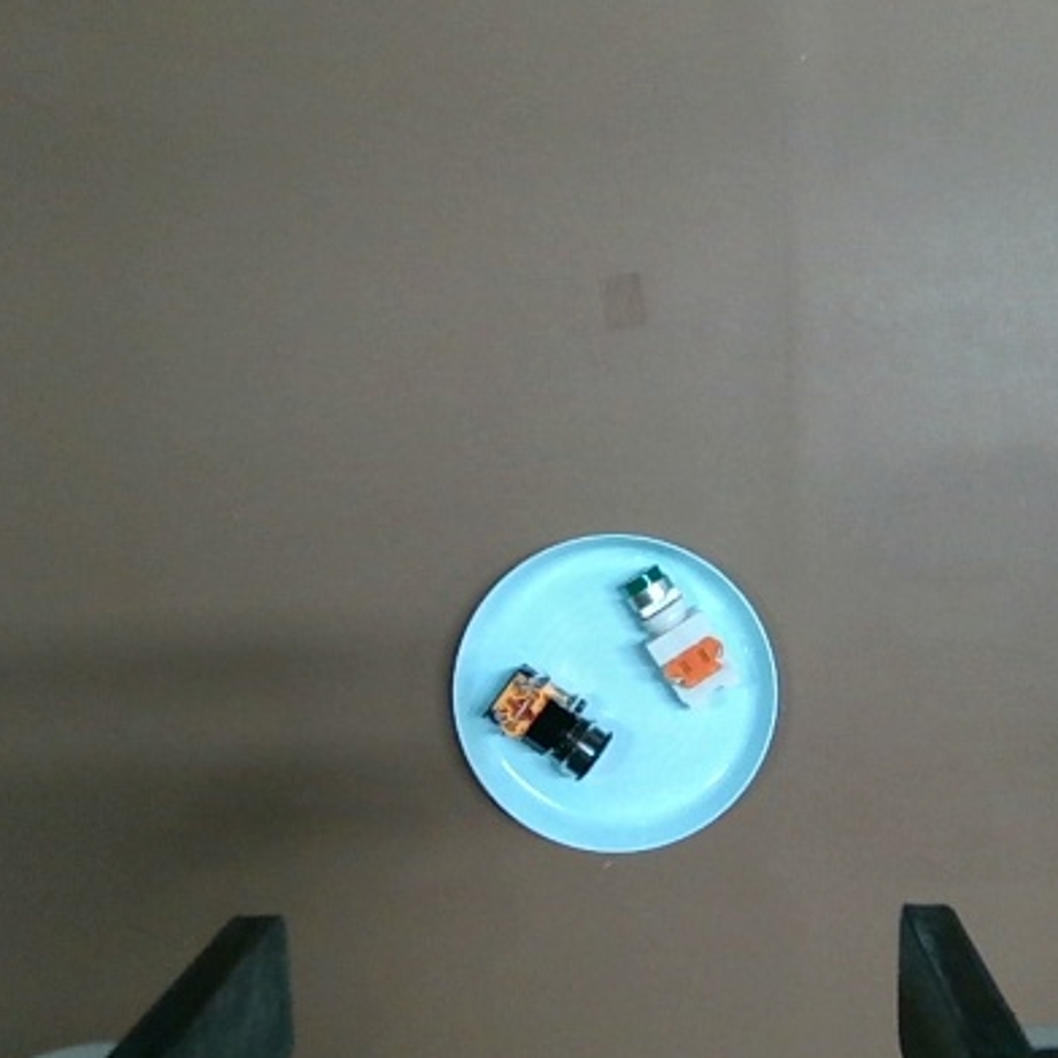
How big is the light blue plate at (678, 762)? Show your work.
Actual size ≈ 18.4 cm
Edges: (454, 693), (775, 693)
Size in pixels = 775 - 454 = 321 px
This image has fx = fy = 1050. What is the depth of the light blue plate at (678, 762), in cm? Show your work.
Depth = focal length × actual size / size in pixels = 1050 × 18.4 / 321 = 60.2 cm
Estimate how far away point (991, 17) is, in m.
0.578
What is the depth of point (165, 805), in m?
0.611
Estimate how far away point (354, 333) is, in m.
0.588
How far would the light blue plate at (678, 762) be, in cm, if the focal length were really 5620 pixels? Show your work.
Depth = focal length × actual size / size in pixels = 5620 × 18.4 / 321 = 322.1 cm
